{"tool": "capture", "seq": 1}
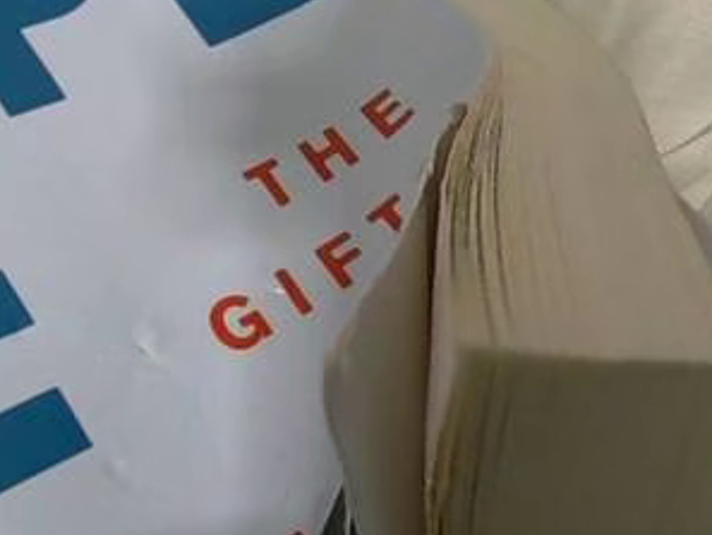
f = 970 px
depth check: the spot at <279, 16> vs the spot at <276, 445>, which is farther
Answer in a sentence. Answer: The spot at <279, 16> is the farther one.
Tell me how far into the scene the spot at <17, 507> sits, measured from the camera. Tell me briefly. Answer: Around 108 millimetres.
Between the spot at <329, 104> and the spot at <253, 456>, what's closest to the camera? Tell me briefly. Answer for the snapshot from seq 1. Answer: Should be the spot at <253, 456>.
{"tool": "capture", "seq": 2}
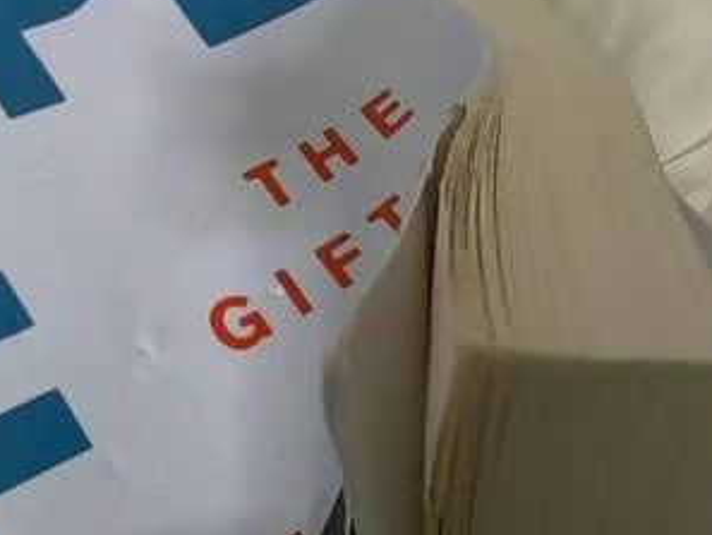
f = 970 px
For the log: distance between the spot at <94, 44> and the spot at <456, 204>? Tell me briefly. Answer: Looks like 81 millimetres.
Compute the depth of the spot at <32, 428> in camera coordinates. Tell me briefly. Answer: 110 millimetres or so.
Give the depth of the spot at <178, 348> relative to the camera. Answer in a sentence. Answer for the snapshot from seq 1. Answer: The spot at <178, 348> sits about 118 millimetres away.
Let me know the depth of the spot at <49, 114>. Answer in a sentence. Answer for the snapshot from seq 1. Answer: The depth is 128 millimetres.
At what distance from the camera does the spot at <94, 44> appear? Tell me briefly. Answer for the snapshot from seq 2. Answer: Looks like 134 millimetres.
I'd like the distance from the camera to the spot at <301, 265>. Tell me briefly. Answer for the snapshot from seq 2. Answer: 123 millimetres or so.
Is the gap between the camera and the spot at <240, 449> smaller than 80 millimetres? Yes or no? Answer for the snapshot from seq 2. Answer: No.
